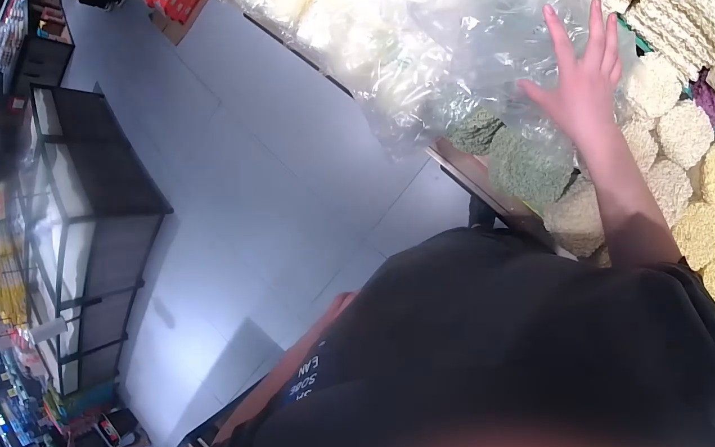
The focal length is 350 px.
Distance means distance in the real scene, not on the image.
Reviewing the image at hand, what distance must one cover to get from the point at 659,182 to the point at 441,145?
1.644ft

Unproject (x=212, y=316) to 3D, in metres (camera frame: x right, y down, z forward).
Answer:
(-0.893, 0.583, 1.937)

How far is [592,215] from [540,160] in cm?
13.1

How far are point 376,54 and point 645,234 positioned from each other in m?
0.496

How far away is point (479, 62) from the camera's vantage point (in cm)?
43.2

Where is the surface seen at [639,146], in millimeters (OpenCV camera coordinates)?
(427, -107, 385)

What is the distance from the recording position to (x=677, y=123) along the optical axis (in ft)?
1.159

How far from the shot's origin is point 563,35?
298mm

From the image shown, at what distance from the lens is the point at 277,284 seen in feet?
5.629

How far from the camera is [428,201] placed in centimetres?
140.8

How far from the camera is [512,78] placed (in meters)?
0.434

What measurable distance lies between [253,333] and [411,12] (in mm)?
1757

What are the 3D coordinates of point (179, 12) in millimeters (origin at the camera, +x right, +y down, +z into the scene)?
(-1087, -1198, 1558)

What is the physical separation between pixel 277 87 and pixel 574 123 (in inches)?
60.94

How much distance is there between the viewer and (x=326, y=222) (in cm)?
161.0

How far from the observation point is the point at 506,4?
34.6cm

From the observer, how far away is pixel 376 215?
1.516 meters
